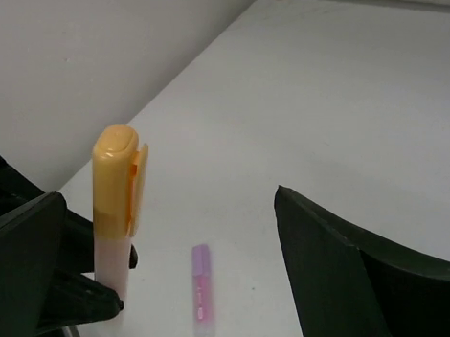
Would the yellow highlighter located at (118,161) lead if the yellow highlighter located at (118,161) and the purple highlighter located at (201,254) got reeled in toward the camera together? -> yes
If the yellow highlighter located at (118,161) and the purple highlighter located at (201,254) exchange spots in this image, where does the yellow highlighter located at (118,161) sit relative to the purple highlighter located at (201,254), right or left? -> right
To crop the purple highlighter located at (201,254) out of the photo while keeping the yellow highlighter located at (118,161), which edge should you trim from: top or bottom? -> bottom
If a scanner read the photo column by column starting from the right, which would it reach first: the purple highlighter located at (201,254) or the yellow highlighter located at (118,161)? -> the purple highlighter
